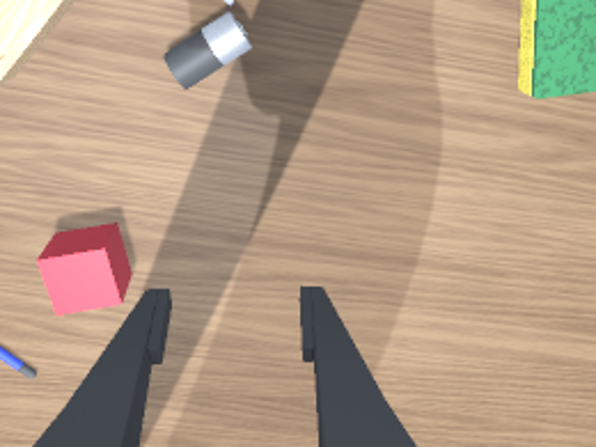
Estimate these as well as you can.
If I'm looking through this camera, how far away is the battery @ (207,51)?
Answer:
364 mm.
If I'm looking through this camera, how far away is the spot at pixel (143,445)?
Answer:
517 mm.
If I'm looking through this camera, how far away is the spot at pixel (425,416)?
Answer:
529 mm.
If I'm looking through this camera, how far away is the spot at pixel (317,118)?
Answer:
414 mm.
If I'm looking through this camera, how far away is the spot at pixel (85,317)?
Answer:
461 mm.
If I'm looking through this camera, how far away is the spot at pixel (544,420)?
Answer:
543 mm.
